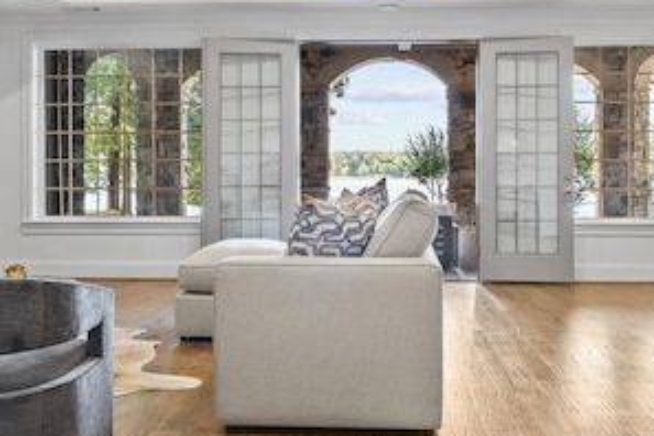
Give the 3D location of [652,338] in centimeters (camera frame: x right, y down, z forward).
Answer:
(198, 73, 499)

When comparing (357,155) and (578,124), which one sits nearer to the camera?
(578,124)

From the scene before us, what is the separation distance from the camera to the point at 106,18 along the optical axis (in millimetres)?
7809

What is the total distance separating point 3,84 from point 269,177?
2678 millimetres

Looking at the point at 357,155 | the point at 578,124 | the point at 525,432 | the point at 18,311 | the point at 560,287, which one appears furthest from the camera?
the point at 357,155

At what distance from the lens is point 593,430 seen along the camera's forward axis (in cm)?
318

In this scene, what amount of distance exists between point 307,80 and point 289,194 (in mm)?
3838

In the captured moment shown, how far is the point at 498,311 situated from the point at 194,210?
3551mm

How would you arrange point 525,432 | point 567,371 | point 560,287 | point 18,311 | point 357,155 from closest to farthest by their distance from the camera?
point 18,311, point 525,432, point 567,371, point 560,287, point 357,155

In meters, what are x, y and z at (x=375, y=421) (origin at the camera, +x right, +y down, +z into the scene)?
(0.18, 0.75, 3.08)

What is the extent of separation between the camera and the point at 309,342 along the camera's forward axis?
10.1 ft

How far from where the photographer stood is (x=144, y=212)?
840cm

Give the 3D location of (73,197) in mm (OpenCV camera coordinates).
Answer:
(-2514, -212, 8322)

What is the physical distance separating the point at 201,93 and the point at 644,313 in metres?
4.33

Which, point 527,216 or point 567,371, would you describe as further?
point 527,216

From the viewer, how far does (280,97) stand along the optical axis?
302 inches

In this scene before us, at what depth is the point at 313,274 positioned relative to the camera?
3.06m

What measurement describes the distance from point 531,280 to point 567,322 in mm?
1996

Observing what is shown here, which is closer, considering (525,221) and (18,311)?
(18,311)

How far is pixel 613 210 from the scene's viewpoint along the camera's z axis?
8745 millimetres

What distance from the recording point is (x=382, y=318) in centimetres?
305

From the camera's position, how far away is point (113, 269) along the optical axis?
797 cm

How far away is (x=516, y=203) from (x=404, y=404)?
4882 mm
